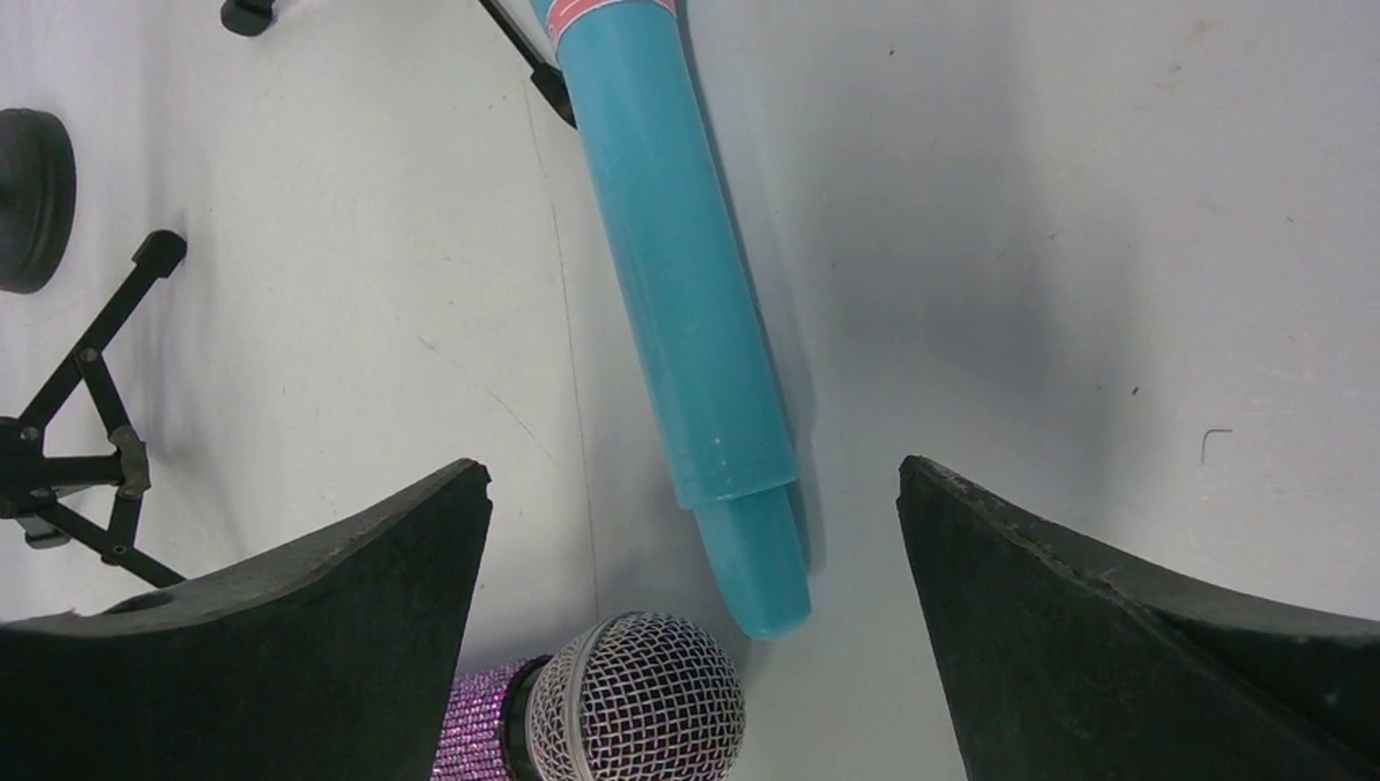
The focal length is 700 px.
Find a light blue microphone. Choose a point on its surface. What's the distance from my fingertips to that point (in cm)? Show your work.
Where the fingertips would meet: at (693, 474), depth: about 14.9 cm
Light blue microphone: at (615, 36), depth: about 18.2 cm
Forward = object depth - fingertip depth = 18.2 - 14.9 = 3.3 cm
Right of the fingertips: about -2.0 cm
Down from the fingertips: about -11.1 cm
Straight-line distance = sqrt(forward^2 + right^2 + down^2) = sqrt(3.3^2 + (-2.0)^2 + (-11.1)^2) = 11.8 cm
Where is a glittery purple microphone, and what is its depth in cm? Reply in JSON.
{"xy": [620, 708], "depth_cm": 16.2}
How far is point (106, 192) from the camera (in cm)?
38.1
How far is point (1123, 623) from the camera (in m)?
0.072
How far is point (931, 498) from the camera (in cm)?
13.0
